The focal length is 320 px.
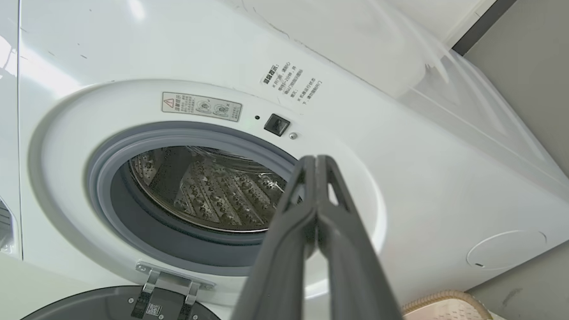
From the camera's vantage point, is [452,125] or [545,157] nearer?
[452,125]

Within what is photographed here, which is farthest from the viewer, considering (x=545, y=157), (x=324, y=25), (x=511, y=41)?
(x=511, y=41)

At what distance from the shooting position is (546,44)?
1.975 feet

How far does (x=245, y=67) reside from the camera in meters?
0.279

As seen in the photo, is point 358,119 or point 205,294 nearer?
point 358,119

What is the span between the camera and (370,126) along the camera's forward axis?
1.017 ft

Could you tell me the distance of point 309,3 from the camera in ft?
1.160

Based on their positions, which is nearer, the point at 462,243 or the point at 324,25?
the point at 324,25

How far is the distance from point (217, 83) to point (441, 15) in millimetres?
753

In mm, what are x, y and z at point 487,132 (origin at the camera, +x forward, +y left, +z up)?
(387, -268, 37)

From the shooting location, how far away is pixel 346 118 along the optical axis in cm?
30.6

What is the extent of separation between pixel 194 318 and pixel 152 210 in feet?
0.687

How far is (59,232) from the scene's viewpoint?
1.686 ft

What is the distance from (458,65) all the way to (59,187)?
765 mm

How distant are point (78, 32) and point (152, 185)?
0.373 m

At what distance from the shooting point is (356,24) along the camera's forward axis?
40.6 centimetres

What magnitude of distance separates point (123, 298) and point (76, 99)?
1.226ft

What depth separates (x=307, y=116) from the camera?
1.011 feet

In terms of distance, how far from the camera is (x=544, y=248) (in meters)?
0.439

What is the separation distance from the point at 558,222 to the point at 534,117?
27.7 centimetres

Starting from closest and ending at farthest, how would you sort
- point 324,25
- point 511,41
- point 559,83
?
point 324,25
point 559,83
point 511,41

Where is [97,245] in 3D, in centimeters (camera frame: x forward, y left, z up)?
(55.8, 31.8, -14.5)

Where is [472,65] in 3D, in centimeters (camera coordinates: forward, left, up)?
(79.1, -51.1, 25.9)
